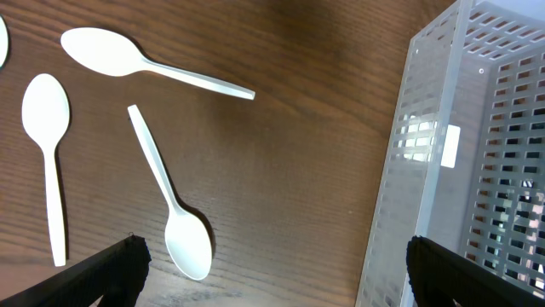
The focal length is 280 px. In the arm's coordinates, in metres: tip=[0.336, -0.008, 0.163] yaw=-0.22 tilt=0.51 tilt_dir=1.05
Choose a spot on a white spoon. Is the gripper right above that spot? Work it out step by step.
White spoon: at (46, 107)
Going straight down, the gripper lands at: (243, 194)
Gap right in the picture ≈ -0.176 m
Gap up in the picture ≈ 0.078 m
Picture right, in the arm's axes = (cos(yaw), sin(yaw)) = (cos(-0.22), sin(-0.22)) = (0.976, -0.218)
Picture up, in the arm's axes = (-sin(yaw), cos(yaw)) = (0.218, 0.976)
Move = gap right × picture right + gap up × picture up = -0.176 × (0.976, -0.218) + 0.078 × (0.218, 0.976) = (-0.155, 0.114) m
New position = tip + move = (0.336, -0.008) + (-0.155, 0.114) = (0.181, 0.106) m
Distance to move = √((-0.155)² + 0.114²) = 0.192 m
Lined up (within 0.02 m)? 0.192 ≥ 0.02, so no
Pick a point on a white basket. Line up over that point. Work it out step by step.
White basket: at (462, 194)
Going straight down, the gripper lands at: (243, 194)
Gap right in the picture ≈ 0.238 m
Gap up in the picture ≈ -0.001 m
Picture right, in the arm's axes = (cos(yaw), sin(yaw)) = (cos(-0.22), sin(-0.22)) = (0.976, -0.218)
Picture up, in the arm's axes = (-sin(yaw), cos(yaw)) = (0.218, 0.976)
Move = gap right × picture right + gap up × picture up = 0.238 × (0.976, -0.218) + (-0.001) × (0.218, 0.976) = (0.232, -0.053) m
New position = tip + move = (0.336, -0.008) + (0.232, -0.053) = (0.568, -0.061) m
Distance to move = √(0.232² + (-0.053)²) = 0.238 m
Lined up before the move (within 0.02 m)? 0.238 ≥ 0.02, so no
